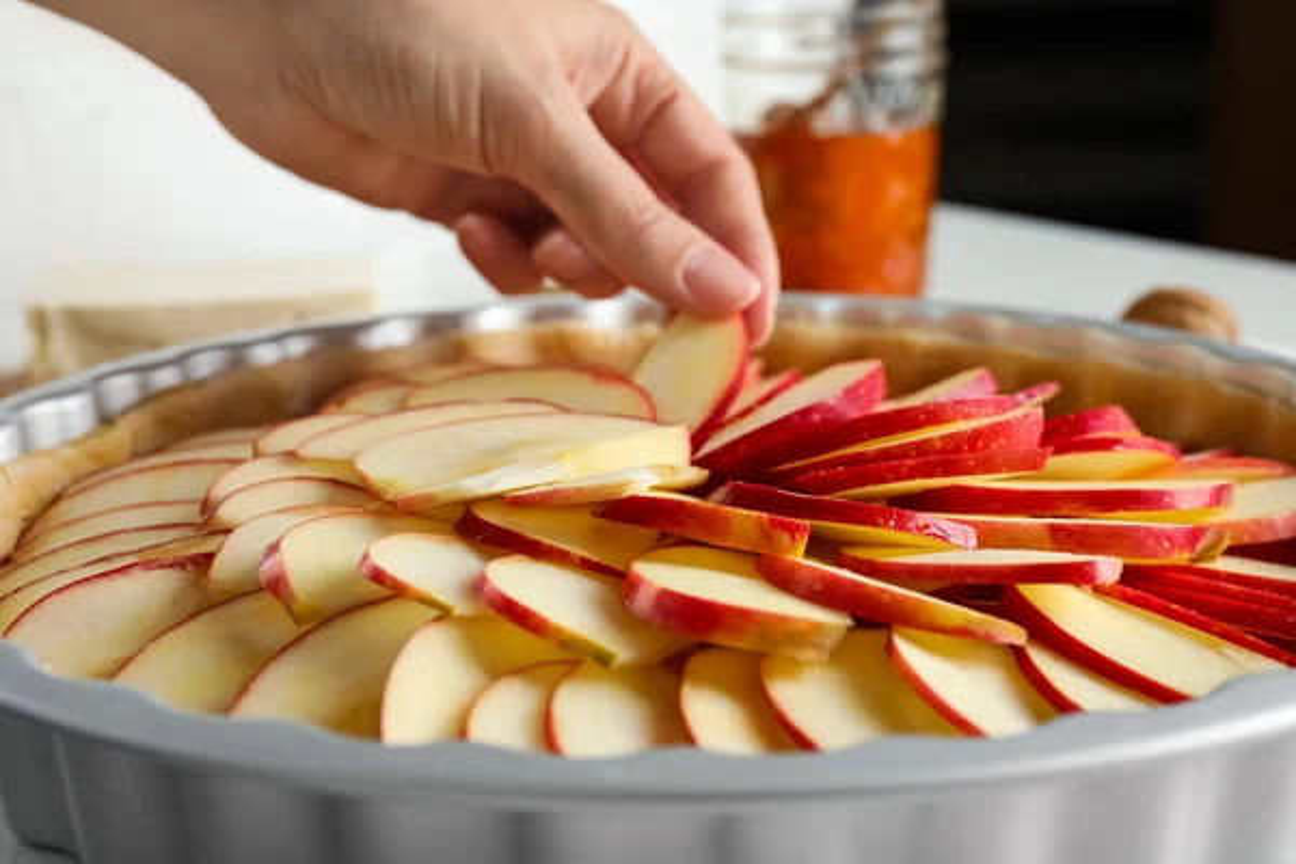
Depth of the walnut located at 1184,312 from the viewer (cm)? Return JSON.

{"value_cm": 74.9}

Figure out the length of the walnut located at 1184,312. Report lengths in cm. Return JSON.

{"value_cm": 3.6}

